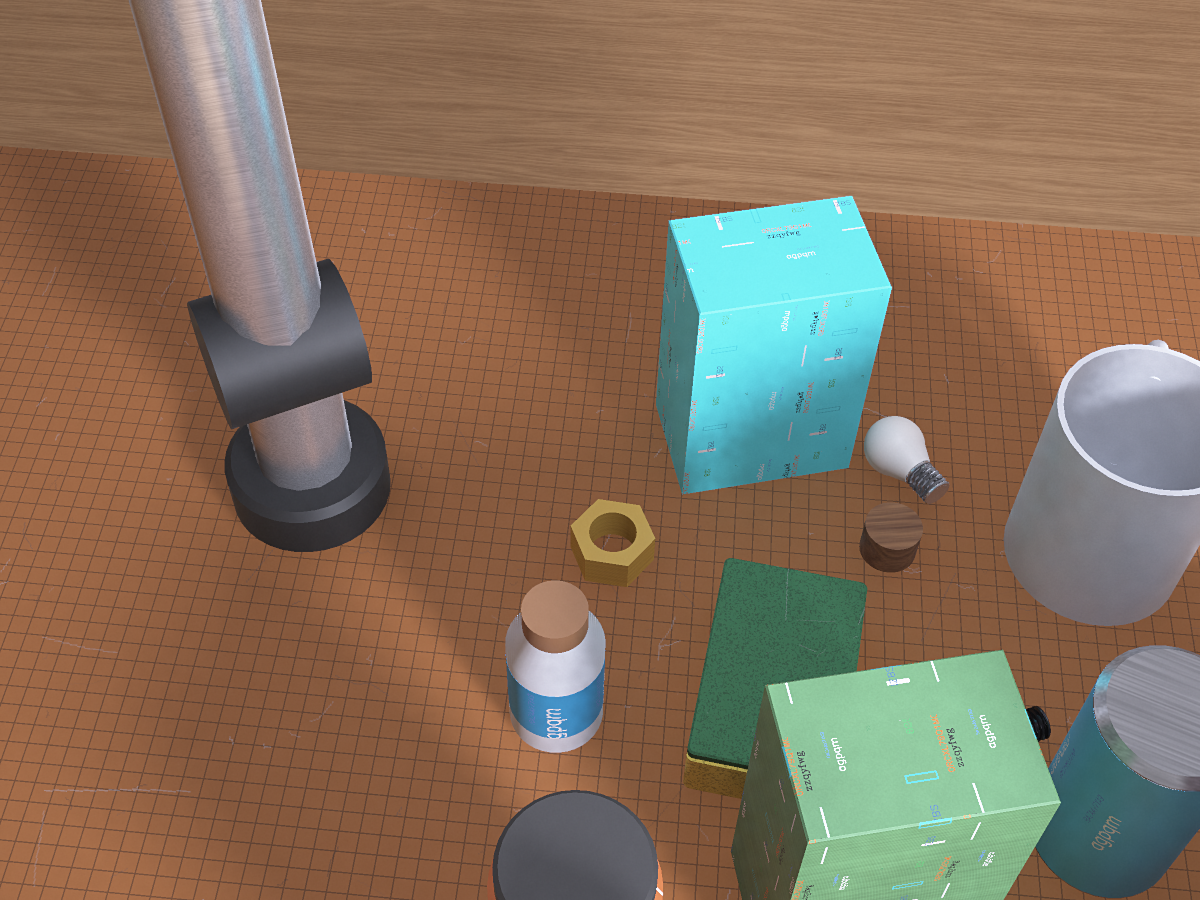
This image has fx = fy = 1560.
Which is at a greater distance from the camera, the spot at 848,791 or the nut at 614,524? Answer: The farther one is the nut at 614,524.
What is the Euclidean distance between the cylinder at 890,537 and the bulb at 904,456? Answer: It's about 5.1 cm.
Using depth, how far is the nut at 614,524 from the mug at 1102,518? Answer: That's roughly 24.5 cm.
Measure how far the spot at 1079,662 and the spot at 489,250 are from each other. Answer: Roughly 42.0 cm in a straight line.
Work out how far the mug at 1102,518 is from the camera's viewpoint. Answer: Estimated at 73.5 cm.
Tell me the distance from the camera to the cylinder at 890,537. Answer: I'd say 80.5 cm.
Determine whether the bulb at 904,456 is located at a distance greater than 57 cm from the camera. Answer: yes
